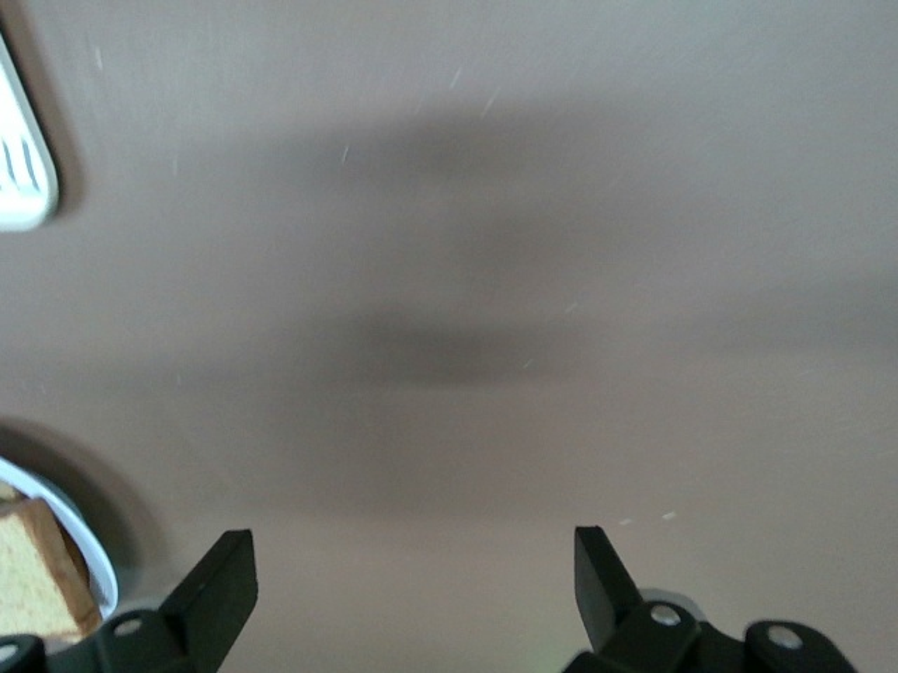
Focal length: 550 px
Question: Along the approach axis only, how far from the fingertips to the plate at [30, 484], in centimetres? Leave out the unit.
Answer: 22.9

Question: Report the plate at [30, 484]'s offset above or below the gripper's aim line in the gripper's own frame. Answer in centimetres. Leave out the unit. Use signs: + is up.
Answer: -7.5

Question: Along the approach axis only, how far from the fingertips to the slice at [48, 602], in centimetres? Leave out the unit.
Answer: 25.8

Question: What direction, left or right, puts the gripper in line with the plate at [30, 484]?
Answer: left

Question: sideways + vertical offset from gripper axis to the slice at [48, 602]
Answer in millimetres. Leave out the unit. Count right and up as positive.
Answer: (-316, -186)

